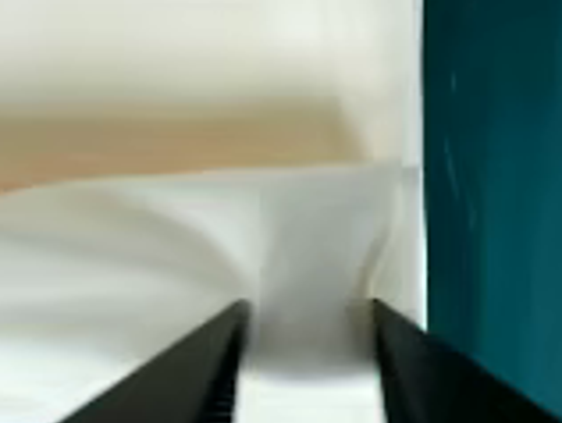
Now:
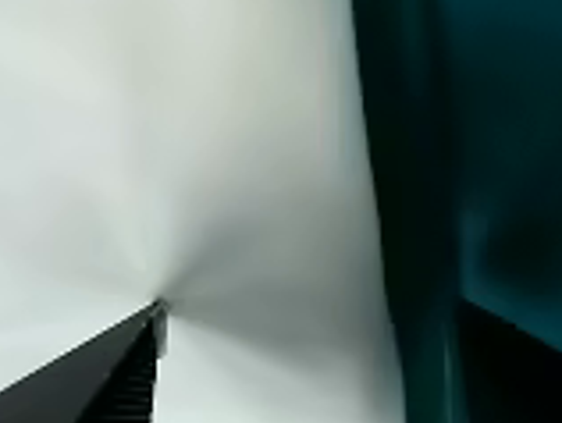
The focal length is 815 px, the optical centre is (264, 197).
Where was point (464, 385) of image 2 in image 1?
on the gripper
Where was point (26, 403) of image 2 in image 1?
on the gripper
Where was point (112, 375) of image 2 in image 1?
on the gripper
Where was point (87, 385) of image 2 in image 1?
on the gripper
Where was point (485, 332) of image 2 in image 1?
on the gripper
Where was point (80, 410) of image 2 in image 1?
on the gripper
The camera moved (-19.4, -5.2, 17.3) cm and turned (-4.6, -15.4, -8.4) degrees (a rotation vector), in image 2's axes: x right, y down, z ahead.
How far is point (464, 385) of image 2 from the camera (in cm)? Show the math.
In image 1: it moves with the camera, so can't triangulate
Depth by eye ≈ 15.5 cm
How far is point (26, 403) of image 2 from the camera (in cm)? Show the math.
In image 1: it moves with the camera, so can't triangulate
Depth by eye ≈ 11.9 cm
